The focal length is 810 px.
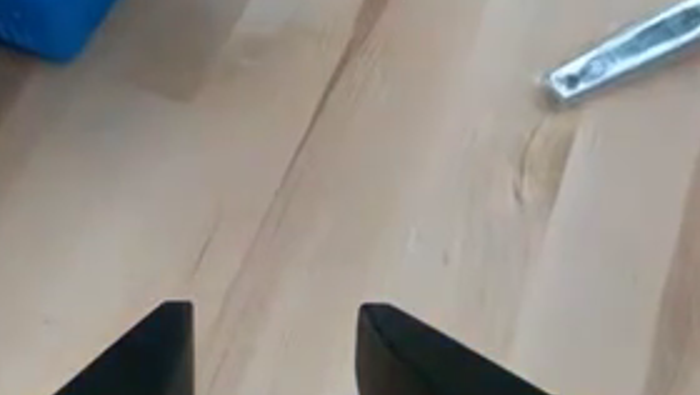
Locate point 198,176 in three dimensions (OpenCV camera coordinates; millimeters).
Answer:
(-57, -8, 297)

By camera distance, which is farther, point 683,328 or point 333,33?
point 333,33

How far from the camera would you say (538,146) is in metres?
0.32

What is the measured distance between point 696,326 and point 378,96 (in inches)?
5.31

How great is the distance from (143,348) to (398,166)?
225 mm

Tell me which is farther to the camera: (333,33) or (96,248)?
(333,33)

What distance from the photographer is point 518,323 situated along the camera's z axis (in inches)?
11.08

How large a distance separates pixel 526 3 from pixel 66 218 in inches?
8.13

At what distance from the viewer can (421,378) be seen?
0.08 m

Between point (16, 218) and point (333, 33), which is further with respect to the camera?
point (333, 33)

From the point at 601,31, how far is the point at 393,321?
277 millimetres

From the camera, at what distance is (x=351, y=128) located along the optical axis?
12.36 inches

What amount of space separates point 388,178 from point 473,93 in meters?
0.05

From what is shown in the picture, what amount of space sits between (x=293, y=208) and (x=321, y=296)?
0.115 feet

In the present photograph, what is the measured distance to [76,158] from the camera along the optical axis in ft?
0.97

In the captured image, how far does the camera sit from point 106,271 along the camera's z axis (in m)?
0.28

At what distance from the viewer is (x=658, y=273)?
296 millimetres

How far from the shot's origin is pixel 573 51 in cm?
34.2

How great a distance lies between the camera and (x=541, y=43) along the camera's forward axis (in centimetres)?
34.2

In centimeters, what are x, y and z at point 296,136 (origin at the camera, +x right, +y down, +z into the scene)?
(-2.1, -2.3, 31.0)

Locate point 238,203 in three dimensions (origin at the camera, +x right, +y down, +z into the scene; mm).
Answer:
(-41, 2, 293)
